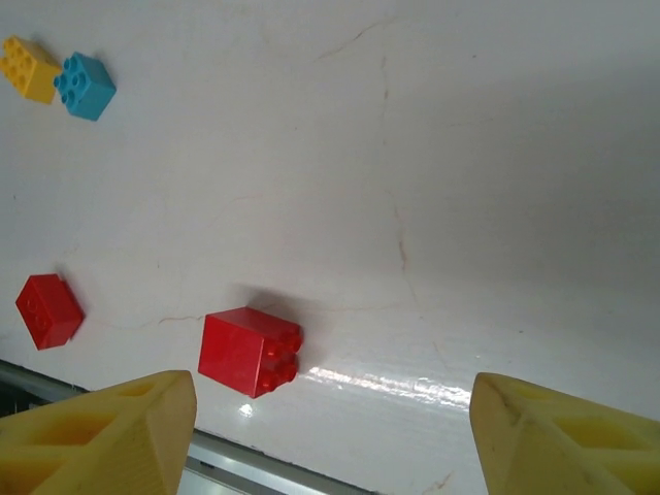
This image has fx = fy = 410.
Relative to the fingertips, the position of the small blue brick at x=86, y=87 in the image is higher.
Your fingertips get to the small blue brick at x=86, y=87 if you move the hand 16.8 cm to the left, 4.7 cm up and 22.3 cm forward.
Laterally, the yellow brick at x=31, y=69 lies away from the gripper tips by 23.0 cm to the left.
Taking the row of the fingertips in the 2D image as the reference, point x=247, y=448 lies below it.
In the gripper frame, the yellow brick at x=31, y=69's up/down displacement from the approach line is 5.6 cm up.
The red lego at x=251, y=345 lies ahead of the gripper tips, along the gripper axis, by 8.2 cm.
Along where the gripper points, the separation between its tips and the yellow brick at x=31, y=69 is 26.3 cm.
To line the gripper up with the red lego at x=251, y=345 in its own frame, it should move 3.9 cm to the left and 5.6 cm down.
